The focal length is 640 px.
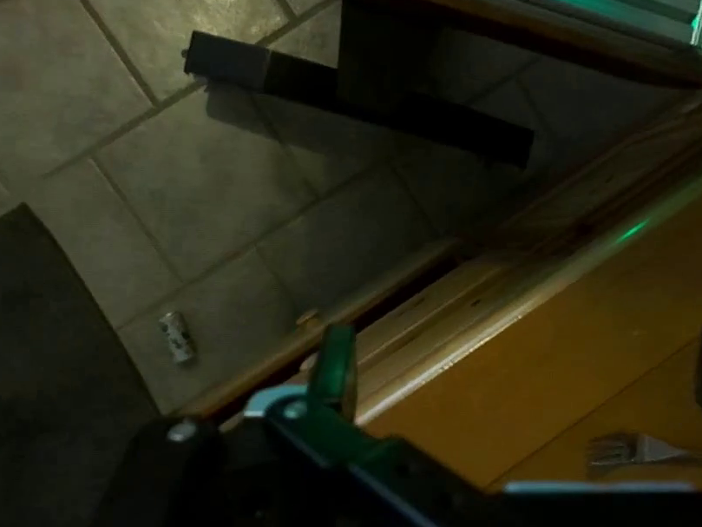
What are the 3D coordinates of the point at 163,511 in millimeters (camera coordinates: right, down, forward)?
(-26, 35, 92)

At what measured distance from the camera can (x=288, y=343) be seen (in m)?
0.980

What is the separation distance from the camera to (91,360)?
1.249 metres

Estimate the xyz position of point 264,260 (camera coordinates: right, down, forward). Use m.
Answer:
(-0.165, -0.006, 1.245)

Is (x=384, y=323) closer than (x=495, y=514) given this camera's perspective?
No

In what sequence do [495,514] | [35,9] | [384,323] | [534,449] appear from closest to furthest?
[495,514] → [534,449] → [384,323] → [35,9]

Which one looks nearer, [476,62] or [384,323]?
[384,323]

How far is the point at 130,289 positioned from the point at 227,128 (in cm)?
35.4

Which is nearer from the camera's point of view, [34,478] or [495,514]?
[495,514]

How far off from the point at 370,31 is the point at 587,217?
0.319 metres

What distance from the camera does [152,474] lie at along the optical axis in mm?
100

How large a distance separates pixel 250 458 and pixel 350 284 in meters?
1.137

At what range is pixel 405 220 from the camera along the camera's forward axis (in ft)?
4.056

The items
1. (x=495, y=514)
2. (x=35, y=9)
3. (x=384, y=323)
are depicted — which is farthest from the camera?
(x=35, y=9)

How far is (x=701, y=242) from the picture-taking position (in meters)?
0.403

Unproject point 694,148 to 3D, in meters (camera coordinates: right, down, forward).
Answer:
(0.380, -0.127, 0.675)

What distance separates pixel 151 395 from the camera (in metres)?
1.255

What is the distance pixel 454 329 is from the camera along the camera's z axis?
467 millimetres

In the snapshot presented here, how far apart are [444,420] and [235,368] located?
911 millimetres

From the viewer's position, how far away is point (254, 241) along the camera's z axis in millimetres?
1242

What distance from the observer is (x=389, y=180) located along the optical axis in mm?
1231

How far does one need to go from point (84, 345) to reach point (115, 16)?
60.8 cm

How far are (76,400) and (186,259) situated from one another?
1.104 ft
